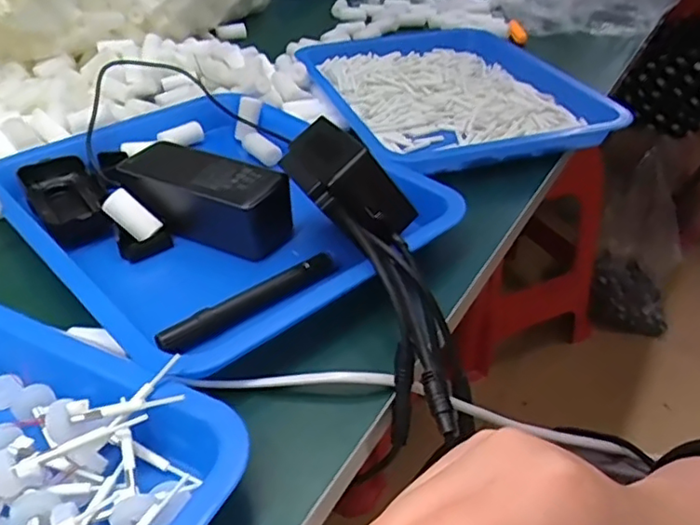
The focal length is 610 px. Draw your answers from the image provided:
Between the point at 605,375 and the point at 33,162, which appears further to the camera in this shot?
the point at 605,375

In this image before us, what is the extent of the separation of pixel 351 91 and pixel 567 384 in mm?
960

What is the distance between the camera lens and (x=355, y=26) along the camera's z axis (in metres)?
0.859

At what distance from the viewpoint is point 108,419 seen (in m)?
0.290

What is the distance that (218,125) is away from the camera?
23.63 inches

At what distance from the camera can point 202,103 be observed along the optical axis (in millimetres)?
609

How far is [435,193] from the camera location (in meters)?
0.457

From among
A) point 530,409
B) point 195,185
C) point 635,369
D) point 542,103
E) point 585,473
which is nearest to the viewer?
point 585,473

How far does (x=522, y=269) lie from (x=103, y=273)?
1404mm

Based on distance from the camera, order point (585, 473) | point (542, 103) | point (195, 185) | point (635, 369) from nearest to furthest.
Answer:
point (585, 473) → point (195, 185) → point (542, 103) → point (635, 369)

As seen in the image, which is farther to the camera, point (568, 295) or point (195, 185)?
point (568, 295)

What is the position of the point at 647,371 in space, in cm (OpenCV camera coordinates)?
(70.9, 26.1, 144.5)

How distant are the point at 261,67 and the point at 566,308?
1040 mm

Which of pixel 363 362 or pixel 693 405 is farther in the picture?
pixel 693 405

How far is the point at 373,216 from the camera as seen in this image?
0.410m

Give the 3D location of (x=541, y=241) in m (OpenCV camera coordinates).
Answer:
(0.482, -0.053, 1.527)

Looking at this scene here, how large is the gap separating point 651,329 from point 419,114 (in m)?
1.137

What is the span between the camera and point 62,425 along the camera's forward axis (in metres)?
0.293

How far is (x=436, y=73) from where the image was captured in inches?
27.06

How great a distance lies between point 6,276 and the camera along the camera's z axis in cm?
47.3

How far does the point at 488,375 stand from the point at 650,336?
460mm

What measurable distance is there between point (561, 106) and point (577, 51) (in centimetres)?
25.9

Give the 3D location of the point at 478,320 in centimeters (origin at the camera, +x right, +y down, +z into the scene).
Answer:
(27.4, 12.4, 129.0)
